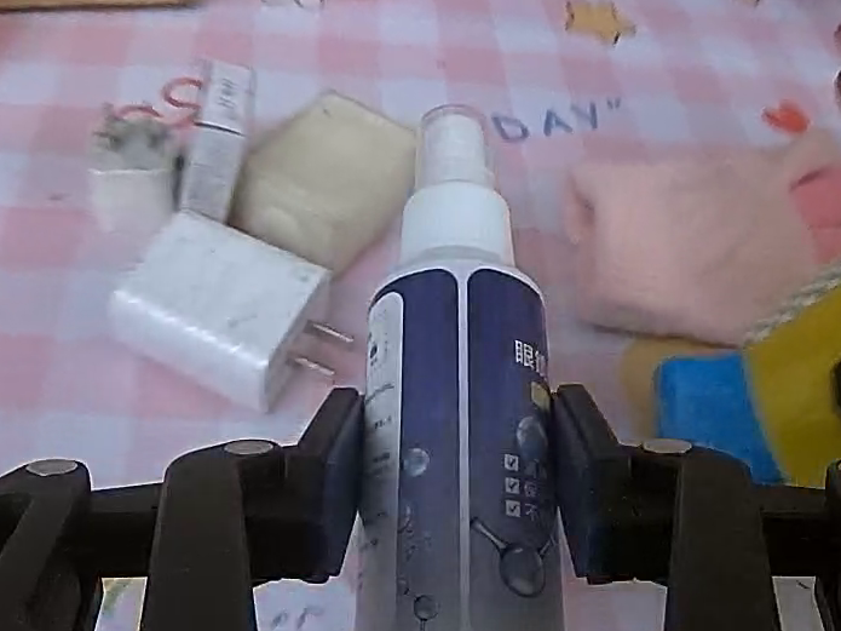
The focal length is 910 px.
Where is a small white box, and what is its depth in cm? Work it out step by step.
Location: (219, 128)
Endpoints: (200, 215), (237, 65)
Size in the image = √((237 − 200)² + (215 − 65)²) = 154 px
Physical size ≈ 4.6 cm
Depth = focal length × physical size ÷ size in the image = 910 × 4.6 ÷ 154 = 27.2 cm
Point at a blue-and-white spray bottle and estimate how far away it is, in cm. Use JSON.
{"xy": [455, 420], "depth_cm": 13.0}
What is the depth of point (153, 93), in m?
0.332
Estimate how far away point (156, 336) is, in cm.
23.7
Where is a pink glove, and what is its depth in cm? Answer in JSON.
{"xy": [704, 236], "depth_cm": 30.0}
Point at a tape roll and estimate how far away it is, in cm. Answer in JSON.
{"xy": [816, 383], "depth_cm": 17.5}
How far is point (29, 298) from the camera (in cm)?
25.7
